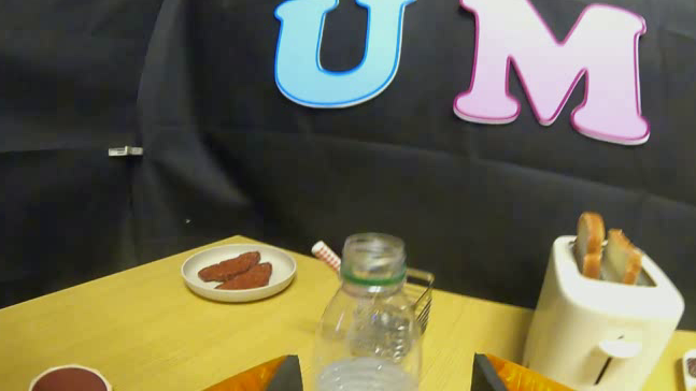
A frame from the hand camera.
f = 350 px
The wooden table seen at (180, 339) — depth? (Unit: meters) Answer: Somewhere near 0.387 m.
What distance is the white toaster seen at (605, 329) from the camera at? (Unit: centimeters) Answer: 20.2 cm, roughly.
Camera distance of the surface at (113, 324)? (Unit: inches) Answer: Approximately 15.3 in.
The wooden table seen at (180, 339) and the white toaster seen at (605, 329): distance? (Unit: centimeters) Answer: About 47.2 cm.
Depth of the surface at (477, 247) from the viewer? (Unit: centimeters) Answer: It's 58.7 cm away.
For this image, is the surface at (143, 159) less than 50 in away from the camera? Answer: Yes.
